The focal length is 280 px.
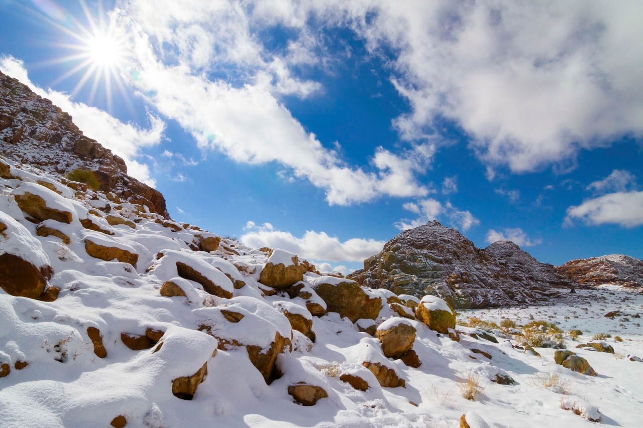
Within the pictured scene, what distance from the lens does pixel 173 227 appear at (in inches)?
587

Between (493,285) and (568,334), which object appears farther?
(493,285)

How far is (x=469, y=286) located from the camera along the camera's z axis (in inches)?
1663

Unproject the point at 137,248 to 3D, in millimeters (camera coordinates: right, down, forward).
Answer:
(-5501, 1039, 8328)

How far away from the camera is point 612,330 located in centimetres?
1856

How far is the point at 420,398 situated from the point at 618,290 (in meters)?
63.8

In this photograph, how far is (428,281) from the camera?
43.9m

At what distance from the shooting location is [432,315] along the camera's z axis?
12.4 meters

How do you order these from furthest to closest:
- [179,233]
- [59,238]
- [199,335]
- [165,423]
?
1. [179,233]
2. [59,238]
3. [199,335]
4. [165,423]

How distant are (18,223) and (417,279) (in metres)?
46.4

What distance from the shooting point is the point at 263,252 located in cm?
1966

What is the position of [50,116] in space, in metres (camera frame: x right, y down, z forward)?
(-41.35, -14.87, 42.41)

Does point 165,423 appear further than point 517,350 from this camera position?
No

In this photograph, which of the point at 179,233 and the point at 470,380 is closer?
the point at 470,380

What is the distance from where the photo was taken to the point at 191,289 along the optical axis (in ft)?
20.6

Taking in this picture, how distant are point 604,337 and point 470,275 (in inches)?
1257

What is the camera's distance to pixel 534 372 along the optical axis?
30.1 feet

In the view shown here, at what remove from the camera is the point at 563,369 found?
923cm

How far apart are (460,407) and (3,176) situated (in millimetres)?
14090

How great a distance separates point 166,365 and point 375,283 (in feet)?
145

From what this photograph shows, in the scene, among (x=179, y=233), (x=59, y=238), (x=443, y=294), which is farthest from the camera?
(x=443, y=294)

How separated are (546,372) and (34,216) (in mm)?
15427

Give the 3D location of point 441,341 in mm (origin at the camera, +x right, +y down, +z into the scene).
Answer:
(4927, 5246, 11383)
